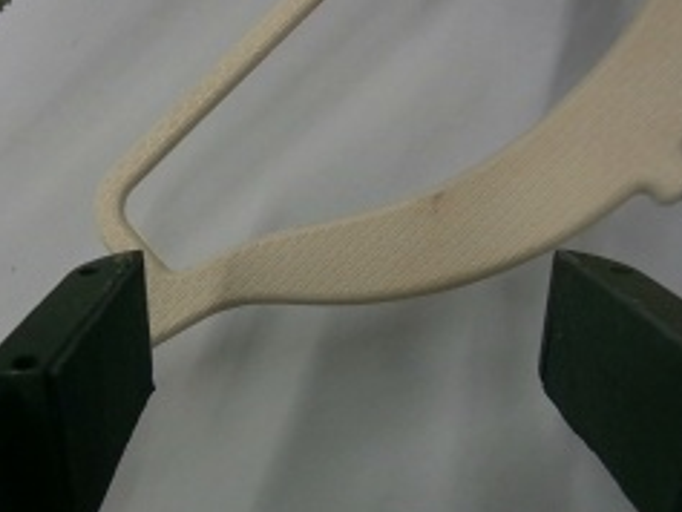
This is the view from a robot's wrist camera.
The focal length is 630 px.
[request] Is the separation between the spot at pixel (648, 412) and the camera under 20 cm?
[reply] yes
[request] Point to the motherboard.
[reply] motherboard not found
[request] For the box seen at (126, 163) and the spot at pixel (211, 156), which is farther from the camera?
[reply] not visible
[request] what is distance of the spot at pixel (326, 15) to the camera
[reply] around 17.7 cm
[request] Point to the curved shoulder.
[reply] (493, 211)
